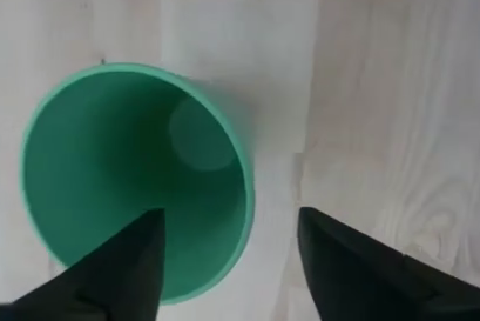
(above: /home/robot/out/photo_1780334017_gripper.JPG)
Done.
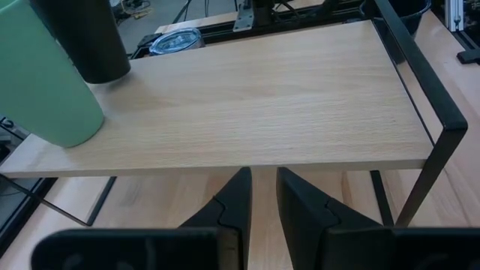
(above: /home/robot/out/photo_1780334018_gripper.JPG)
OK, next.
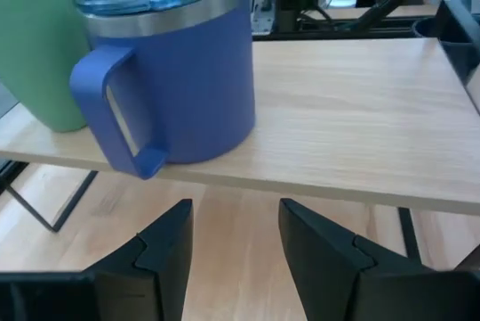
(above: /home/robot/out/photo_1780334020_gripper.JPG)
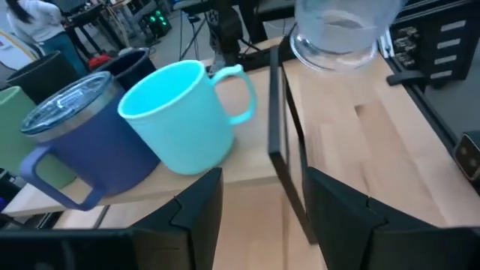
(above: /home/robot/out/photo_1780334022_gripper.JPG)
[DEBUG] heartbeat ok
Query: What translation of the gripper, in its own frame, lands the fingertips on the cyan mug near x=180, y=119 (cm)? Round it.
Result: 6 left, 0 up, 9 forward
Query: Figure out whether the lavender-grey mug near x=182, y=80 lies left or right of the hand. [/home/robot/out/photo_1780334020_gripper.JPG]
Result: left
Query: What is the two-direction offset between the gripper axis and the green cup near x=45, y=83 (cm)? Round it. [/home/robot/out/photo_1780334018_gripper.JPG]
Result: 18 left, 3 up
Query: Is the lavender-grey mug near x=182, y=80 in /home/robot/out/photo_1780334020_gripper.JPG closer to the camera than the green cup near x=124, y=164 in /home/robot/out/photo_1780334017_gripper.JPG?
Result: yes
